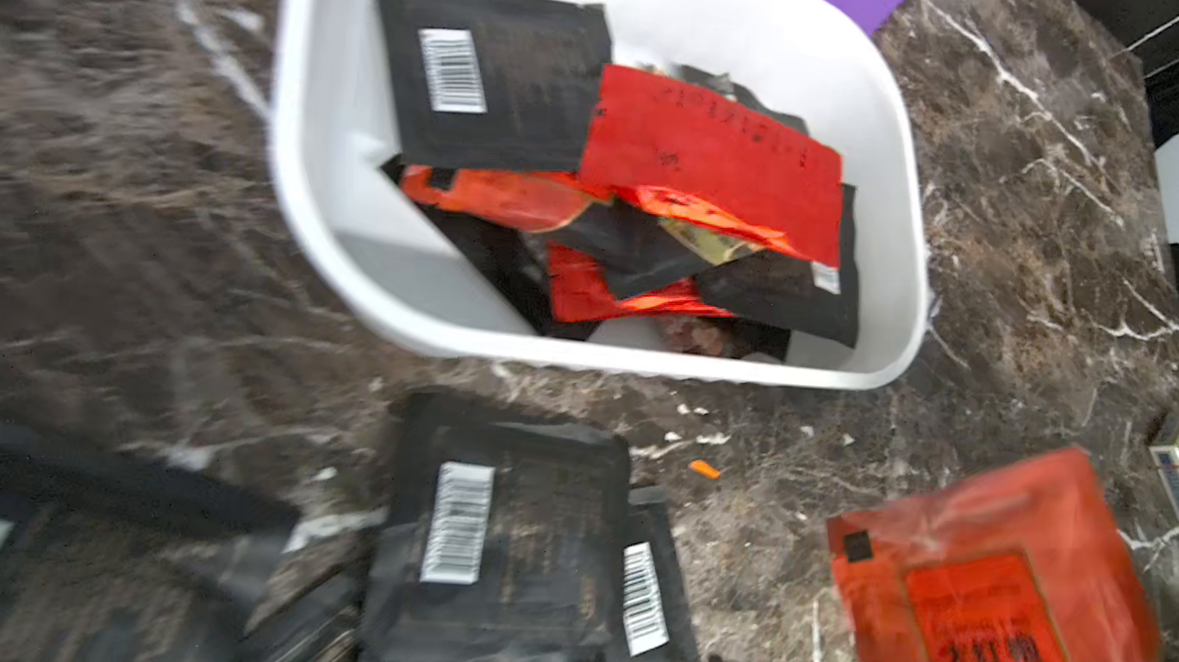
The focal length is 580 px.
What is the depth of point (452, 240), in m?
0.213
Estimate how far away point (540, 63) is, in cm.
22.2
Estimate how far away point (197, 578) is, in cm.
16.3
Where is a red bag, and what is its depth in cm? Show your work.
Location: (709, 163)
Edges: (591, 124), (841, 200)
Size in pixels = √((841 − 591)² + (200 − 124)²) = 261 px
Real size ≈ 10.6 cm
Depth = focal length × real size ÷ size in pixels = 580 × 10.6 ÷ 261 = 23.6 cm
